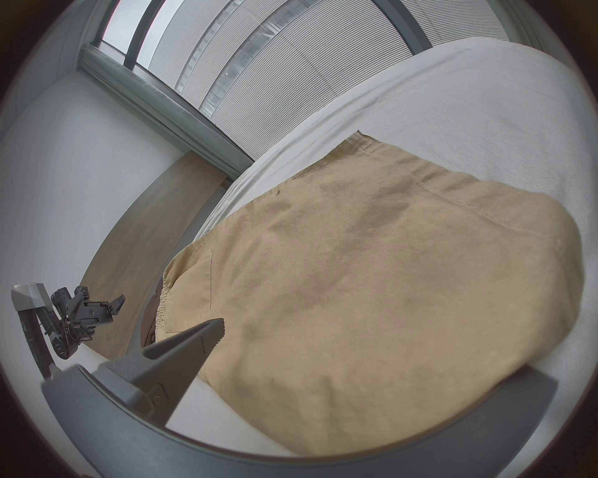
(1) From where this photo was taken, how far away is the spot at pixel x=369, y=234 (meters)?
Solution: 0.093 m
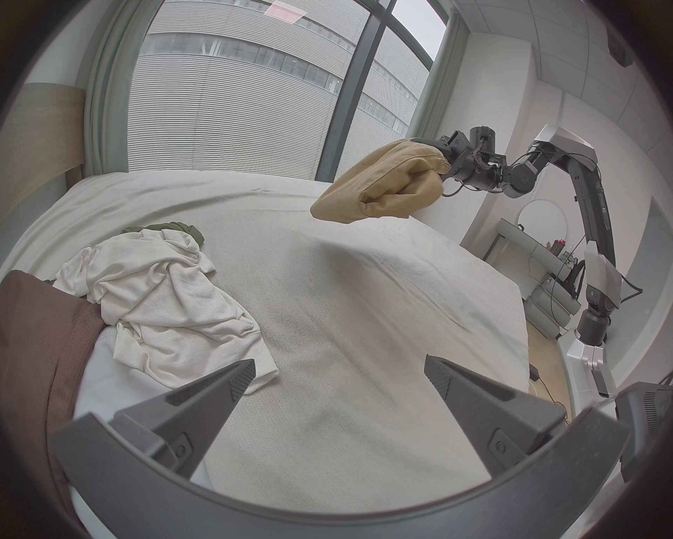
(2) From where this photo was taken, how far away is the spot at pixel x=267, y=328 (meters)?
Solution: 0.209 m
